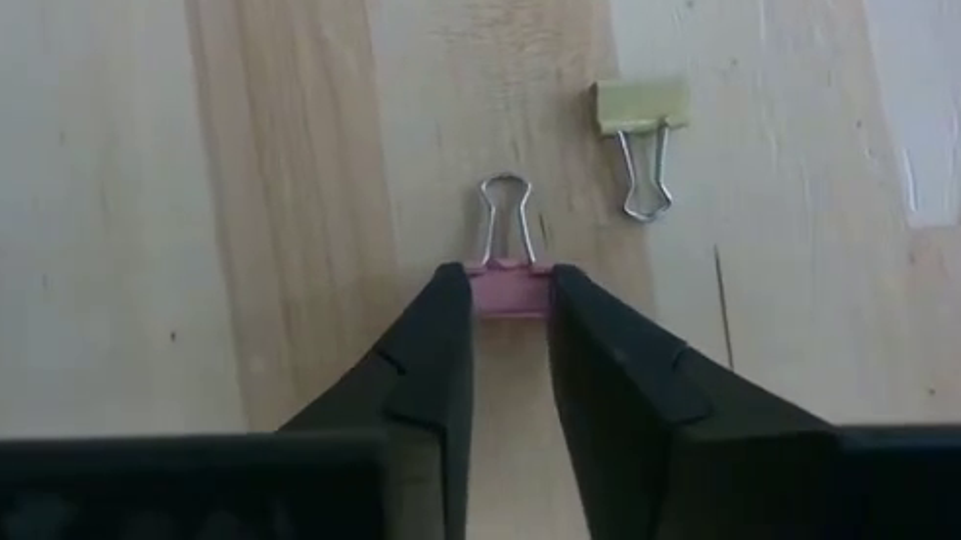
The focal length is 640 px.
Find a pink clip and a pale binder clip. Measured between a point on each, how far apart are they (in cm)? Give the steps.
Pink clip: at (507, 278), depth ≈ 10.4 cm
Pale binder clip: at (642, 108), depth ≈ 10.7 cm
Difference in the image plane ≈ 3.6 cm
Depth difference = 10.7 − 10.4 = 0.3 cm
Straight-line distance = √(difference in the image plane² + depth difference²) = √(3.6² + 0.3²) = 3.6 cm
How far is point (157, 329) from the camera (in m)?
0.106
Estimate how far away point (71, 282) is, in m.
0.107
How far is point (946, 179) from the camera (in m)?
0.106
